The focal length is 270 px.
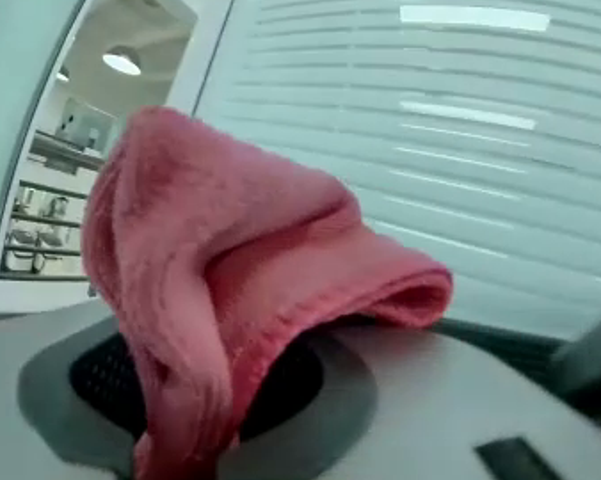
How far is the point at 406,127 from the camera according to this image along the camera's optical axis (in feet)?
0.75

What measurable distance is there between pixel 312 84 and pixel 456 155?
0.15 meters

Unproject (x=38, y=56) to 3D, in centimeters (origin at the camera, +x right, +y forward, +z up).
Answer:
(-91.1, 49.2, 61.6)

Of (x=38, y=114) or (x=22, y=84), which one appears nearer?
(x=22, y=84)

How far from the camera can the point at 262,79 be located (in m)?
0.26

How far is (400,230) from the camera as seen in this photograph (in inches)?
9.05

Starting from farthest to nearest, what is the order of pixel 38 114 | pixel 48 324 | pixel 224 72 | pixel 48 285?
pixel 48 285
pixel 38 114
pixel 224 72
pixel 48 324

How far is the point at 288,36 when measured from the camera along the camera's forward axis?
0.827 ft

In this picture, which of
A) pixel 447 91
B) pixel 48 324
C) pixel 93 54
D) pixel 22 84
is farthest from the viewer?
pixel 93 54

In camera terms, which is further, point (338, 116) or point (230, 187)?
point (338, 116)

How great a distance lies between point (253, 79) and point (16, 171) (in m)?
1.04

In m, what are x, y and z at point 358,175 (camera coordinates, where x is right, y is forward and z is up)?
(0.052, 0.239, 0.054)

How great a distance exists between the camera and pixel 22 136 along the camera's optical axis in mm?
579

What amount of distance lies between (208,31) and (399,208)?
11.97 inches

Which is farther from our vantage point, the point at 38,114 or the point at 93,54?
the point at 93,54

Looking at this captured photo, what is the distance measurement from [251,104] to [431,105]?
17.7cm

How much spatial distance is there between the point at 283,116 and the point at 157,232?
9.04 inches

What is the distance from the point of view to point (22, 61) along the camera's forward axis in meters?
0.45

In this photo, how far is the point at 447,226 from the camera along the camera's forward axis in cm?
22.0

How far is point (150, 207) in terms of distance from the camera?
6.3 centimetres

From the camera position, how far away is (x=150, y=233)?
6.2cm

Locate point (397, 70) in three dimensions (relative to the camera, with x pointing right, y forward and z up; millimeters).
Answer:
(101, 227, 149)

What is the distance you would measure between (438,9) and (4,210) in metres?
1.32
